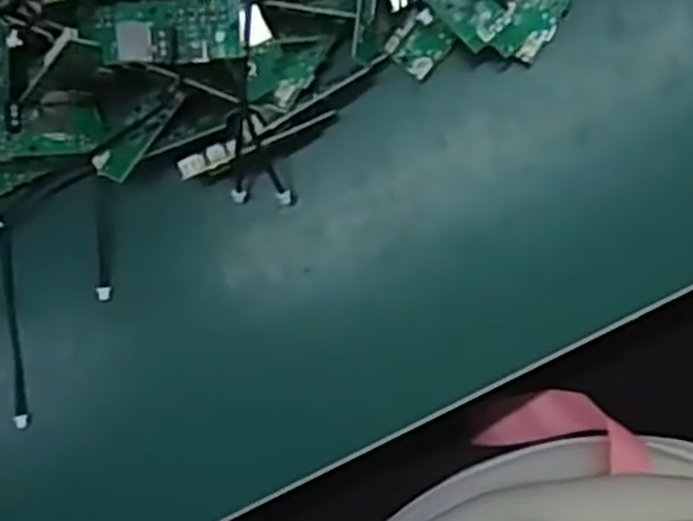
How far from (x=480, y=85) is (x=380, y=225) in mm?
76

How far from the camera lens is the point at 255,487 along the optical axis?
0.373 m

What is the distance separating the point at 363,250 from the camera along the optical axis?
37.7 centimetres

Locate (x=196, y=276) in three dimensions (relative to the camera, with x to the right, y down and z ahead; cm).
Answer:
(-6.7, 0.7, 38.2)

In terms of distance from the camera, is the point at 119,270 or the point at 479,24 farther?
the point at 119,270

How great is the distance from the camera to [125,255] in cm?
38.8

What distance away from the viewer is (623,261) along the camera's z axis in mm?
359

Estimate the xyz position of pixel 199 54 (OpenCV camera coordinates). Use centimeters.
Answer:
(-5.6, -7.9, 32.6)

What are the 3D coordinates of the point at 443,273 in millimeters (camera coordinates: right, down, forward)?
(43, 6, 372)

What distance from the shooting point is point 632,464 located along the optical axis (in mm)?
406

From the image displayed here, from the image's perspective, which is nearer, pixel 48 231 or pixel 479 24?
pixel 479 24

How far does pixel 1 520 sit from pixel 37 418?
5.4 cm

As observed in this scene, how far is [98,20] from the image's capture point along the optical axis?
0.341 metres

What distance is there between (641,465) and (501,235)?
143 millimetres

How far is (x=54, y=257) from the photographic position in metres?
0.389

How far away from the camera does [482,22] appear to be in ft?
1.144

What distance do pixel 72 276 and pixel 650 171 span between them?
0.259m

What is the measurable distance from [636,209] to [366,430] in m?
0.152

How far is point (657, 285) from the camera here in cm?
35.7

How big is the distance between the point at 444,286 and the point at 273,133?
0.326 feet
